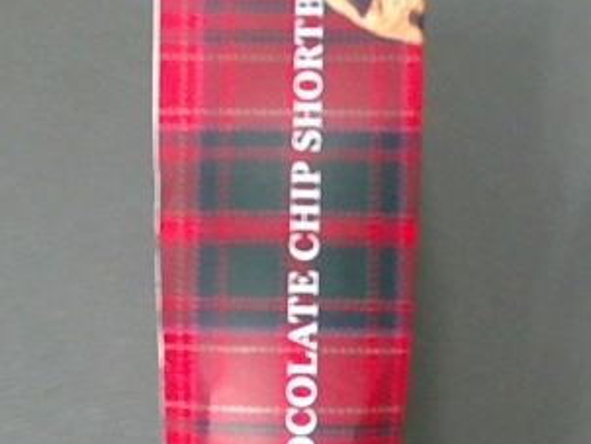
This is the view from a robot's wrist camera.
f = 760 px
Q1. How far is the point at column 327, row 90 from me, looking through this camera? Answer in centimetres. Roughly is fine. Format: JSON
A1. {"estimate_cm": 11}

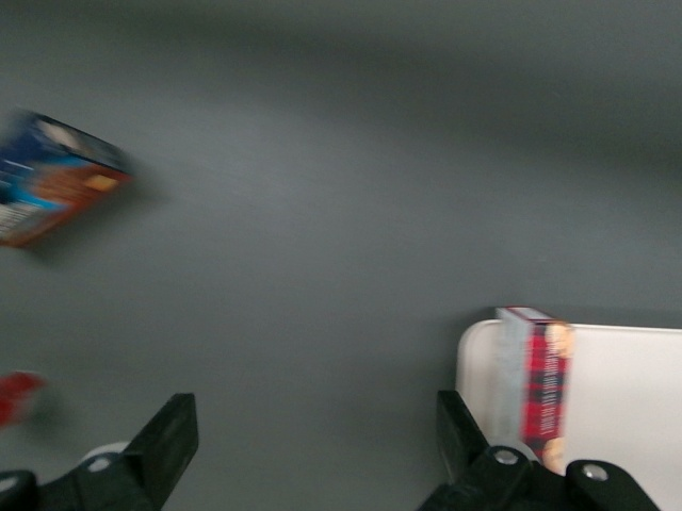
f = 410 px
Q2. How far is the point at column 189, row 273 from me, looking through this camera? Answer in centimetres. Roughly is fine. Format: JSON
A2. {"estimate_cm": 45}

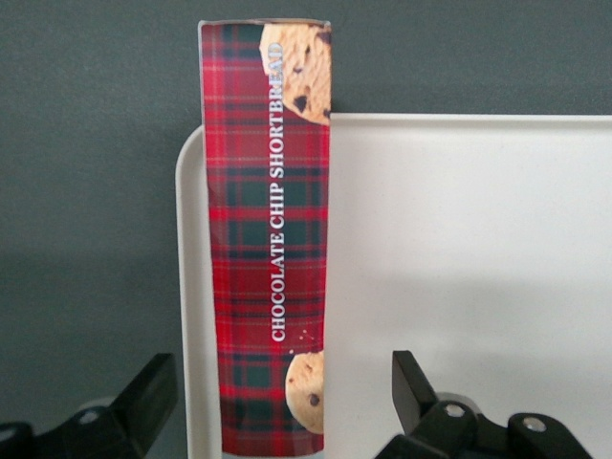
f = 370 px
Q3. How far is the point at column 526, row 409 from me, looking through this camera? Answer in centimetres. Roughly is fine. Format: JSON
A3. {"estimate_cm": 22}

